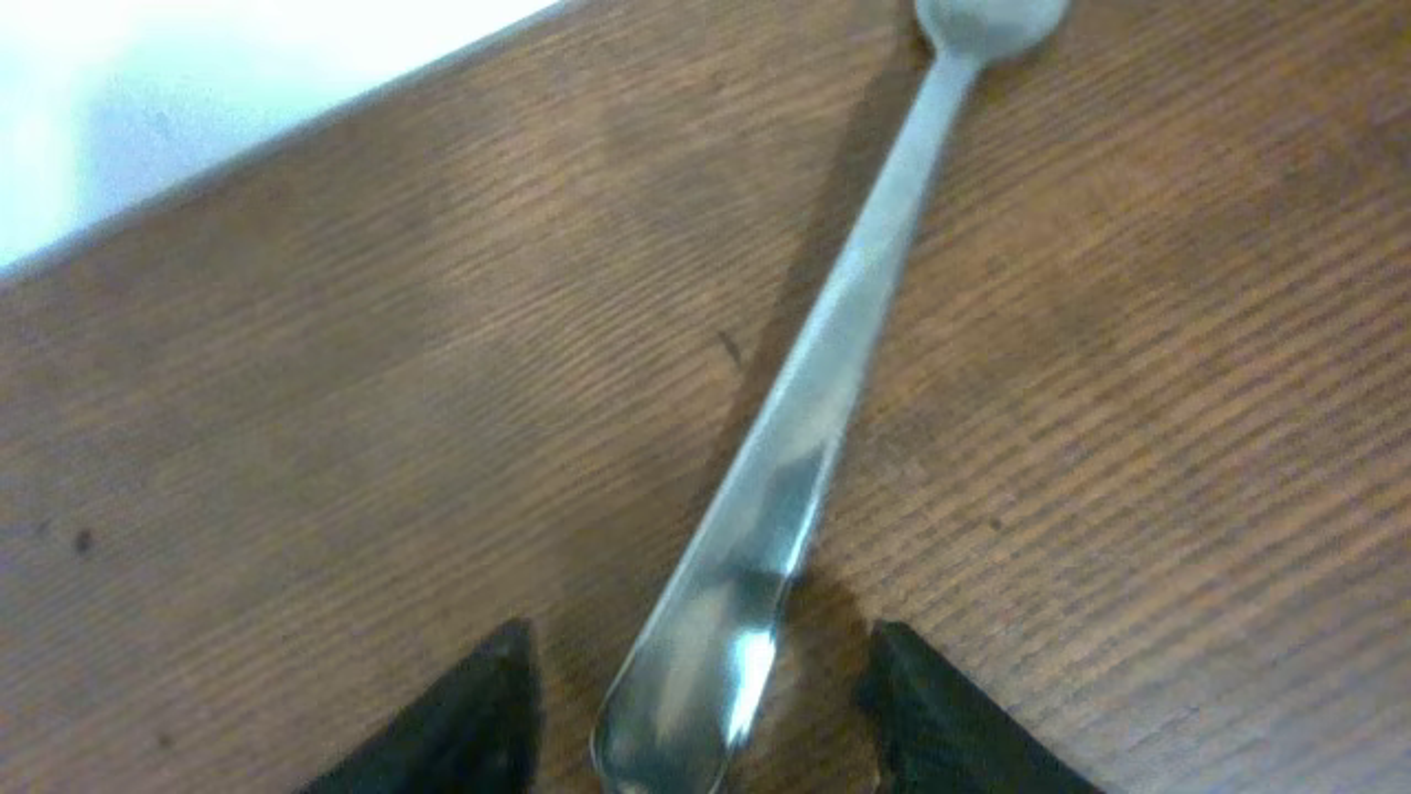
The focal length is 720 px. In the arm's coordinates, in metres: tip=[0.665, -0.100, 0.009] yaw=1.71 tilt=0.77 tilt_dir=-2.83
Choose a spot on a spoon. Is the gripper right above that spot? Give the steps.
Spoon: at (688, 687)
Going straight down, the gripper lands at: (704, 656)
Offset right in the picture ≈ -0.003 m
Offset up in the picture ≈ -0.004 m
Picture right, in the arm's axes = (cos(yaw), sin(yaw)) = (cos(1.71), sin(1.71)) = (-0.139, 0.990)
Picture up, in the arm's axes = (-sin(yaw), cos(yaw)) = (-0.990, -0.139)
Move = offset right × picture right + offset up × picture up = -0.003 × (-0.139, 0.990) + (-0.004) × (-0.990, -0.139) = (0.004, -0.002) m
Goal = tip + move = (0.665, -0.100) + (0.004, -0.002) = (0.669, -0.102) m
Distance to move = √(0.004² + (-0.002)²) = 0.004 m
Lined up (within 0.02 m)? 0.004 < 0.02, so yes
